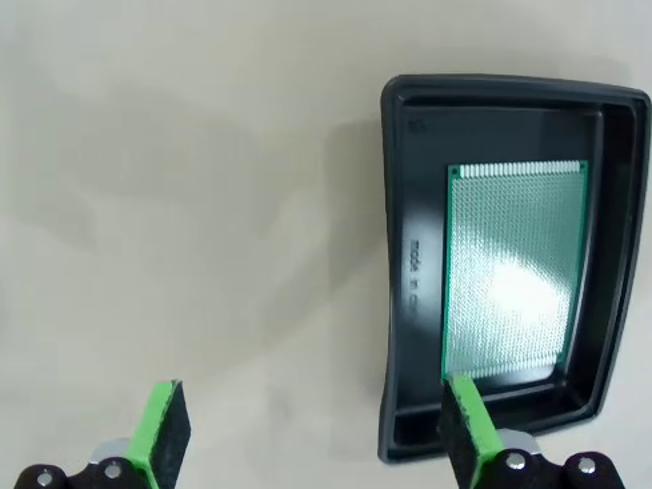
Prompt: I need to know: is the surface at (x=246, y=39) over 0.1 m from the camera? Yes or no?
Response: yes

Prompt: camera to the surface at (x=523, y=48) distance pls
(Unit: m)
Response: about 0.203 m

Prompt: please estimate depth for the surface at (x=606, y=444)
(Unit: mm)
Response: about 298 mm

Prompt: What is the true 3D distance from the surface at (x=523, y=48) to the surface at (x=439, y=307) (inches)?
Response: about 5.3 in

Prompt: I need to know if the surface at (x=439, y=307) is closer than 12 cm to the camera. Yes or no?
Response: no

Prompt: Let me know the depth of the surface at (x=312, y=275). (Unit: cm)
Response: about 22.8 cm

